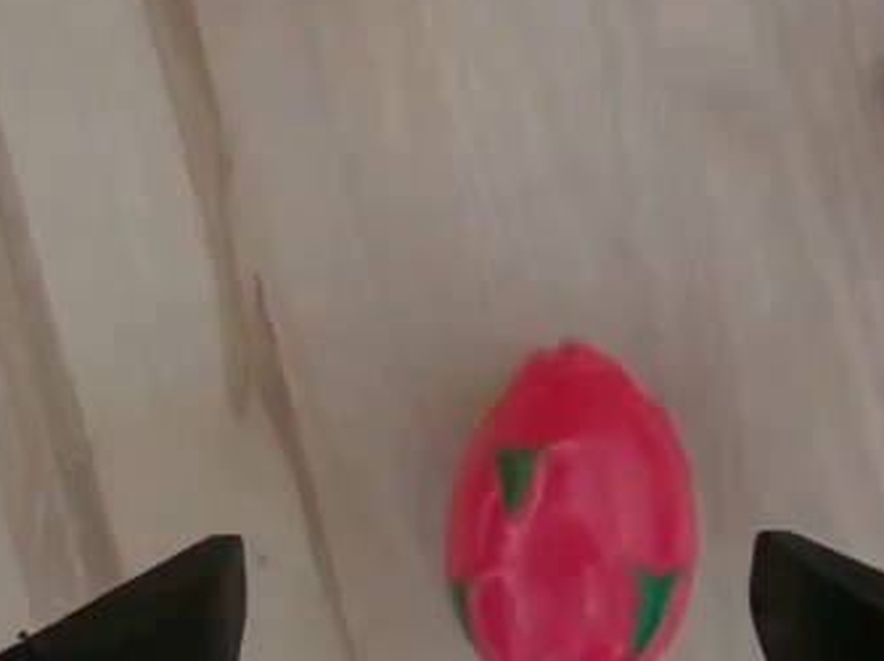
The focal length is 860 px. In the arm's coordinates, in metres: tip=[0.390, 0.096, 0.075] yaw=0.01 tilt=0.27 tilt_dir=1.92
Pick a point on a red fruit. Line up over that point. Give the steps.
Red fruit: pixel (573, 543)
Where the gripper would land: (496, 505)
Gap right in the image ≈ 0.013 m
Gap up in the image ≈ -0.006 m
Image right, in the arm's axes = (cos(yaw), sin(yaw)) = (cos(0.01), sin(0.01)) = (1.000, 0.010)
Image up, in the arm's axes = (-sin(yaw), cos(yaw)) = (-0.010, 1.000)
Move = gap right × image right + gap up × image up = 0.013 × (1.000, 0.010) + (-0.006) × (-0.010, 1.000) = (0.013, -0.006) m
New position = tip + move = (0.390, 0.096) + (0.013, -0.006) = (0.403, 0.090) m
Distance to move = √(0.013² + (-0.006)²) = 0.014 m
Already lined up (within 0.02 m)? 0.014 < 0.02, so yes
